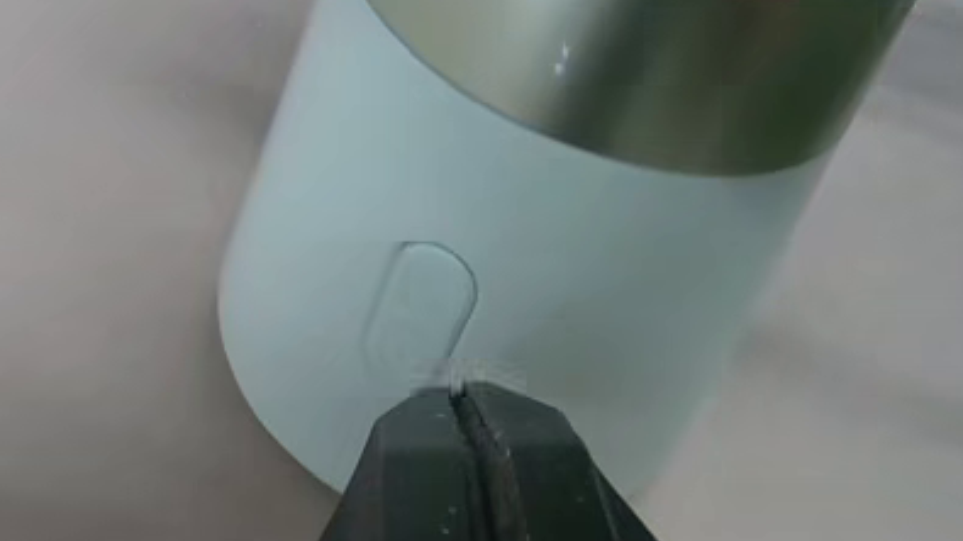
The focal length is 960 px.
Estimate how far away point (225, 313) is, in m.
0.14
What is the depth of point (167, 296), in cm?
15.0
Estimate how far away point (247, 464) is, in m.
0.13
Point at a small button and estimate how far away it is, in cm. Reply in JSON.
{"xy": [422, 310], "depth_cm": 11.1}
